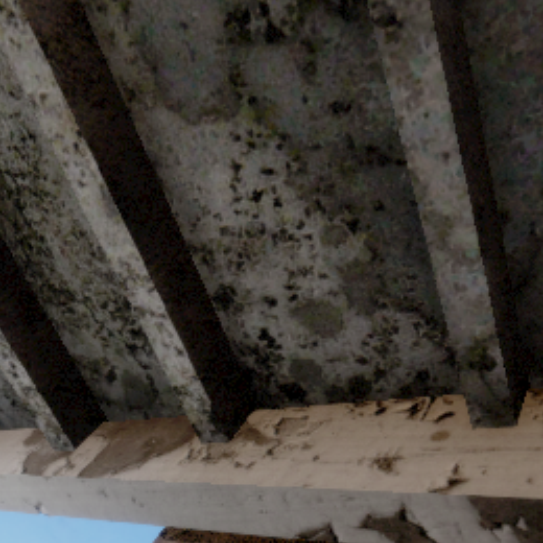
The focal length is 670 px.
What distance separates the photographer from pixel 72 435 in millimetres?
3463

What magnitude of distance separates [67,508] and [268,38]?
2467 millimetres

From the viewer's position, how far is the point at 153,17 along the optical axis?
8.51 ft

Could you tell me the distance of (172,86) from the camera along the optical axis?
2.68m

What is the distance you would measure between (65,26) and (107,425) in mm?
1981

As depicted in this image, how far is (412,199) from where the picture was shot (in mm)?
2509

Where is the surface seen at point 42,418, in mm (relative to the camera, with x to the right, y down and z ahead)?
(-1212, 792, 3437)

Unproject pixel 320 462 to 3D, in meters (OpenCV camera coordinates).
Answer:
(0.20, 0.78, 2.61)

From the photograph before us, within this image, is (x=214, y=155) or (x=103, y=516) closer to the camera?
(x=214, y=155)

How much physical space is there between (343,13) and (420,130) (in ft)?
1.65

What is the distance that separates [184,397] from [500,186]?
1555 millimetres

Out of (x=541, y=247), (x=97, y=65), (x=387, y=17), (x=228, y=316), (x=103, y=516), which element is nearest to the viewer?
(x=387, y=17)

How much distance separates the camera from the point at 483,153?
2311 mm

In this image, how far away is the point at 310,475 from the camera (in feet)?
8.38

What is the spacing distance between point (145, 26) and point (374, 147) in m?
0.93

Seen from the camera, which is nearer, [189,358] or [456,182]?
[456,182]

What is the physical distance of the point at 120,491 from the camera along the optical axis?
3.08 meters

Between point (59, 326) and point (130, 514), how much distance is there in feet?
3.44

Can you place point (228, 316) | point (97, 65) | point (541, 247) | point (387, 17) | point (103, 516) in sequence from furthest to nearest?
1. point (103, 516)
2. point (228, 316)
3. point (97, 65)
4. point (541, 247)
5. point (387, 17)

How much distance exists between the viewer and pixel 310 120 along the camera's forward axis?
2.53m

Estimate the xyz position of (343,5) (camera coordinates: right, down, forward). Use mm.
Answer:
(224, -796, 2340)

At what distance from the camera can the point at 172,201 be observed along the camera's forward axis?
2894 millimetres
